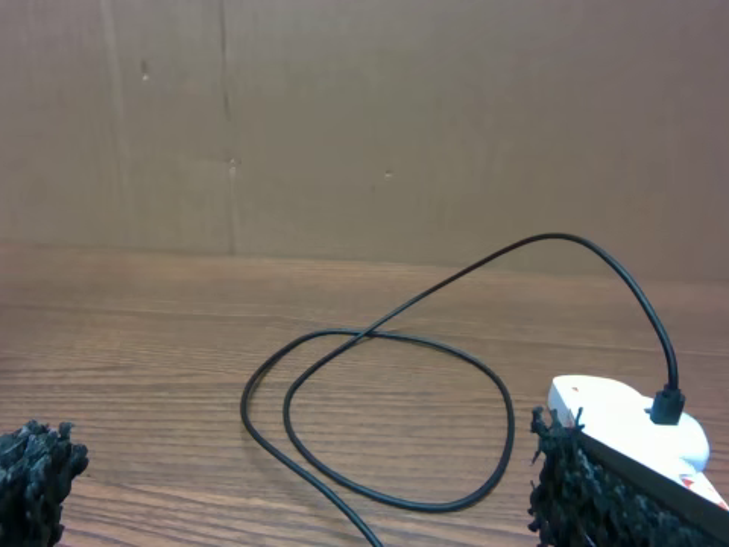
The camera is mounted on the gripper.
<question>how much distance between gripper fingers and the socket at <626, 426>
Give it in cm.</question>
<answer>Estimated at 26.9 cm.</answer>
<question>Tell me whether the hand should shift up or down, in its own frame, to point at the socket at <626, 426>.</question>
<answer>Go down.</answer>
